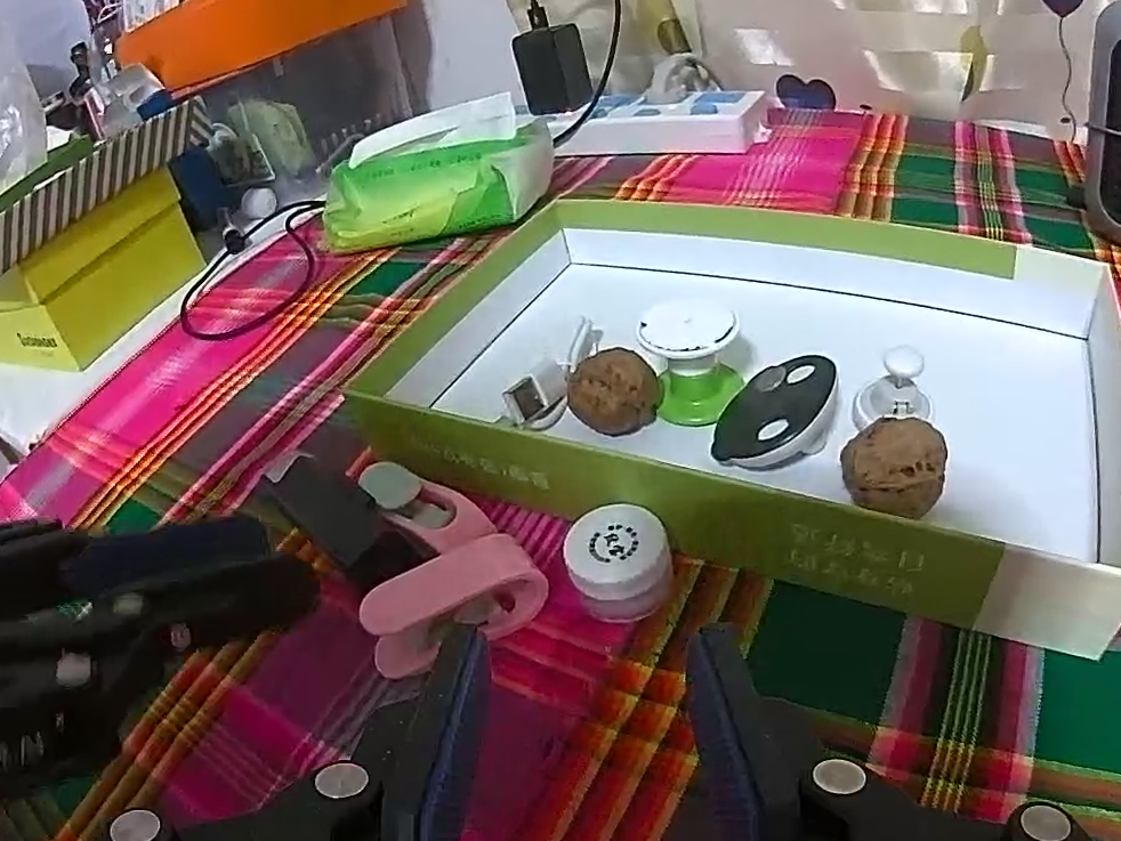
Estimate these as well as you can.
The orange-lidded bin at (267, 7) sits 41.9 centimetres from the camera.
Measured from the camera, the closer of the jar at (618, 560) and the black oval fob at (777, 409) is the jar.
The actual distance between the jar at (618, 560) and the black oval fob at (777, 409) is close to 6.9 centimetres.
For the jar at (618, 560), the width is 2.6 centimetres.
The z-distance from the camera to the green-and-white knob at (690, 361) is 21.8 centimetres.
